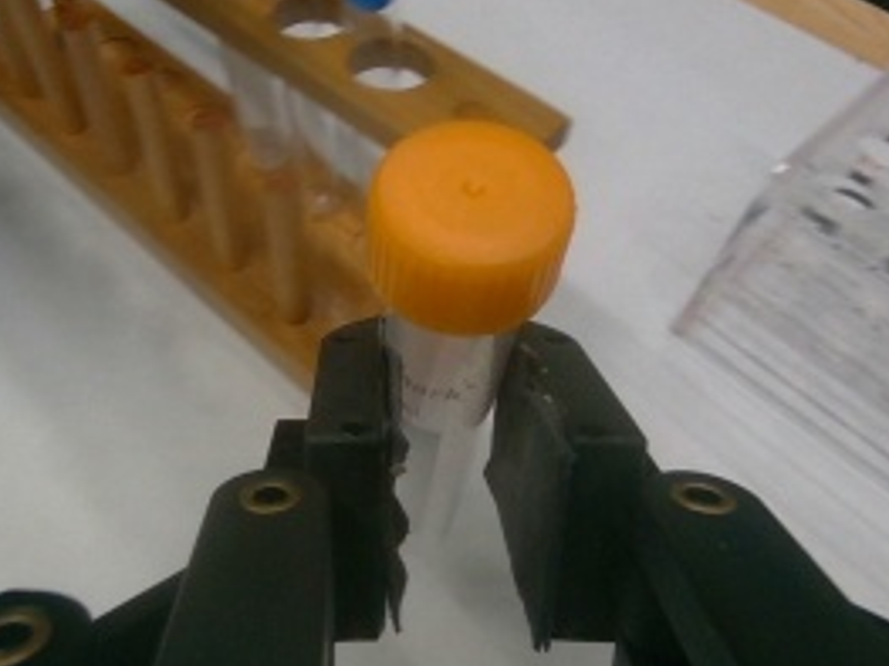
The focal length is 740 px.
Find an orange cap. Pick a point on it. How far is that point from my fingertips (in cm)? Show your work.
Where the fingertips would meet: pixel (429, 387), depth ≈ 11.2 cm
Orange cap: pixel (468, 201), depth ≈ 5.9 cm
Forward = object depth - fingertip depth = 5.9 - 11.2 = -5.3 cm
Right of the fingertips ≈ -0.1 cm
Down from the fingertips ≈ -1.8 cm
Straight-line distance = √(forward² + right² + down²) = √((-5.3)² + (-0.1)² + (-1.8)²) = 5.6 cm
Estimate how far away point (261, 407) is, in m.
0.228
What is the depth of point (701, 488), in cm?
7.2
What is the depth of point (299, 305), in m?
0.221
